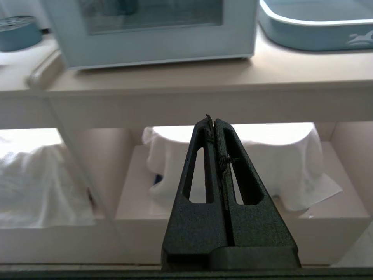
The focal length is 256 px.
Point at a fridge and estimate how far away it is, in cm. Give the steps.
Position in the image: (160, 46)
Edge pixels: (54, 34), (255, 34)
Size in pixels = 255 − 54 = 201 px
Physical size ≈ 37.5 cm
Depth = focal length × physical size ÷ size in pixels = 256 × 37.5 ÷ 201 = 47.8 cm
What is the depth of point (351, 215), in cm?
81.3
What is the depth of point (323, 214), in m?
0.819
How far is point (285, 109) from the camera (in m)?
0.506
